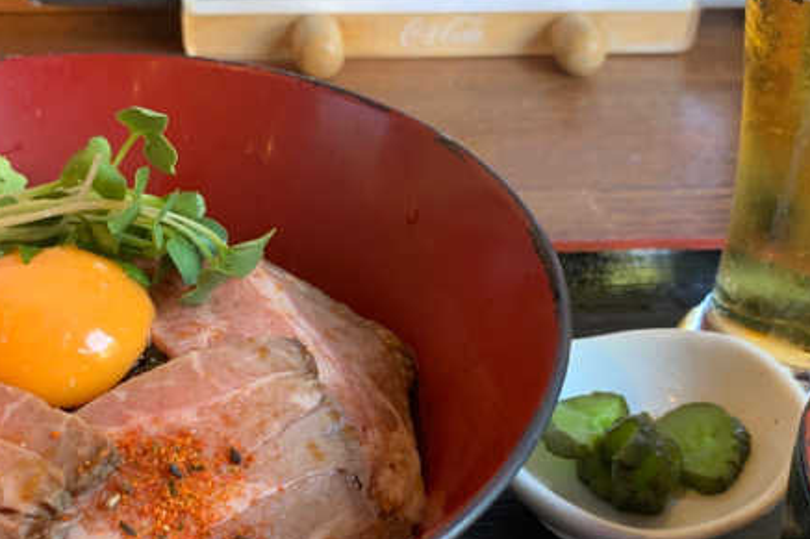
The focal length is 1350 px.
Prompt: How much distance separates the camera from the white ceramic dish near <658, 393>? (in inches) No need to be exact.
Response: 14 inches

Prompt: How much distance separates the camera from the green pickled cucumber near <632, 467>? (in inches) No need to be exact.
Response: 12 inches

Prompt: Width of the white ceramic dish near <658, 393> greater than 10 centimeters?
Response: no

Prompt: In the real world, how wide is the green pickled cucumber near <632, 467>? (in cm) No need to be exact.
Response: 2 centimeters

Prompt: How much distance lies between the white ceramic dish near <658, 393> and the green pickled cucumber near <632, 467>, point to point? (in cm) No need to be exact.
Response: 5 centimeters

